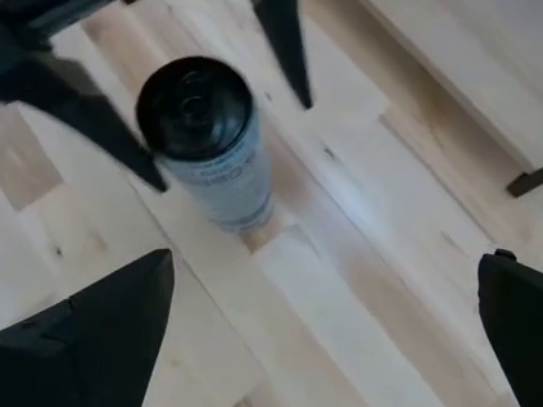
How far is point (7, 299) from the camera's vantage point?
0.331m

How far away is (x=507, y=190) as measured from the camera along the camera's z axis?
1.074 feet

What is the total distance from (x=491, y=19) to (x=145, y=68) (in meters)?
0.298

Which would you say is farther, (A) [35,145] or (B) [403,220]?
(A) [35,145]

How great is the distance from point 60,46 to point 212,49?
0.469 ft

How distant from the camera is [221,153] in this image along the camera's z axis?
192 millimetres

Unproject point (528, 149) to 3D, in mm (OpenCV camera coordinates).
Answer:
(186, -39, 289)

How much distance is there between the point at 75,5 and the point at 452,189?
0.288m

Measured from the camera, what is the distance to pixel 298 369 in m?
0.303

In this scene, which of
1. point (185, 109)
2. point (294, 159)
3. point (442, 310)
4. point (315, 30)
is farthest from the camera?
point (315, 30)

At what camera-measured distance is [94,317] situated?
0.227ft

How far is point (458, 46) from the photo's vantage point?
31.5 centimetres

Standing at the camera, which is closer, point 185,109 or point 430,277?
point 185,109

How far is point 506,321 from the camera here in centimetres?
8.8

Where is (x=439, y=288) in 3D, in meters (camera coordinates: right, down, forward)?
(0.130, 0.065, 0.311)

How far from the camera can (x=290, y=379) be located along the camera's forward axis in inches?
11.88

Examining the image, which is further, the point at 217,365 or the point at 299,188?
the point at 299,188

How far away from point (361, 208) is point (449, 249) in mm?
76

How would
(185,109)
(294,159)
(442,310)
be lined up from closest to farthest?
(185,109) → (442,310) → (294,159)

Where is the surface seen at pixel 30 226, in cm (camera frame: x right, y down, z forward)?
(-19.7, 1.9, 34.6)

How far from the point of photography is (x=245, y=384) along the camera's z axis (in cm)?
30.3

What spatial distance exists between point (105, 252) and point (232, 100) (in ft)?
0.666

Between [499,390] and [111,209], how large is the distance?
32.9 centimetres
